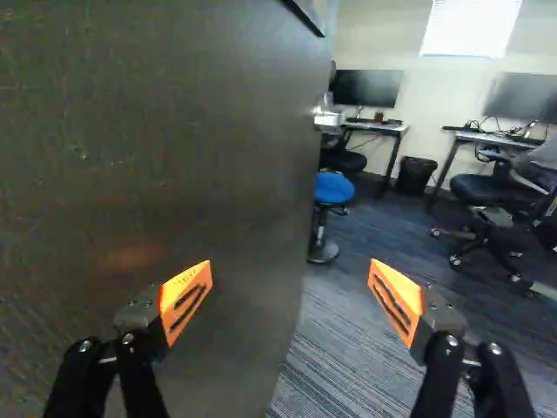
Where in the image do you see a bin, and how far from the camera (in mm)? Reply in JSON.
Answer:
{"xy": [416, 174], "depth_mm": 2361}

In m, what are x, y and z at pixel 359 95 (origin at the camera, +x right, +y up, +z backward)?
(0.846, 1.429, -2.413)

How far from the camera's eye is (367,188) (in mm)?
2627

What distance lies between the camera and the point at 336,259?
149.1cm

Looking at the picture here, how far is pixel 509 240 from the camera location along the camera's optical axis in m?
1.733

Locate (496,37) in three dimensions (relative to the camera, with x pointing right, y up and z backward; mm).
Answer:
(1870, 1603, -1741)

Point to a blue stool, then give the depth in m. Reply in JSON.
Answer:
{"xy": [333, 187], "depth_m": 1.235}

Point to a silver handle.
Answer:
(325, 117)

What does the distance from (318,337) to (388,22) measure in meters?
3.009

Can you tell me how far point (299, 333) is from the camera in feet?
3.389

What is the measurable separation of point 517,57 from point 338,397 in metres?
2.964

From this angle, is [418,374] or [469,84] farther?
[469,84]

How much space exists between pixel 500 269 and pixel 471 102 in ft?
5.457

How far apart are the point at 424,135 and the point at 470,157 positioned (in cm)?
52.2

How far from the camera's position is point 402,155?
2.584 m

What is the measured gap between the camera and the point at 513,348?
3.217 ft

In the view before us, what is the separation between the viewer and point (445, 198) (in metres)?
2.448

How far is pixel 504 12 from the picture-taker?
1.641m

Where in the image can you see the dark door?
[174,130]

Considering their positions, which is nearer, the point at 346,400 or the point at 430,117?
the point at 346,400

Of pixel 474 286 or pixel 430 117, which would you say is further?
pixel 430 117
